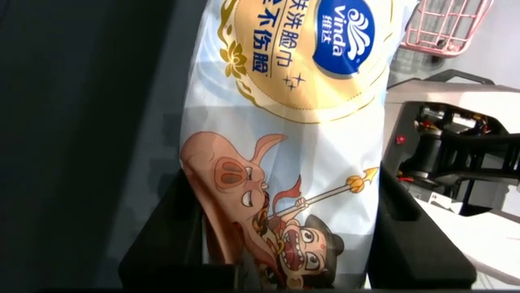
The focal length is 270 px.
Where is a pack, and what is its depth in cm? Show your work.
Location: (283, 163)
Edge pixels: (183, 117), (381, 153)
Span in pixels = √((381 − 183)² + (153 − 117)²) = 201 px
Actual span ≈ 6.9 cm
Distance = focal length × actual span ÷ span in pixels = 270 × 6.9 ÷ 201 = 9.3 cm
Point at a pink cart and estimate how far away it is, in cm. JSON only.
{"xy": [455, 24], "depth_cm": 102.8}
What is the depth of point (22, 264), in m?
0.220
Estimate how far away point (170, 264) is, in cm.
8.0
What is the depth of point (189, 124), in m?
0.096
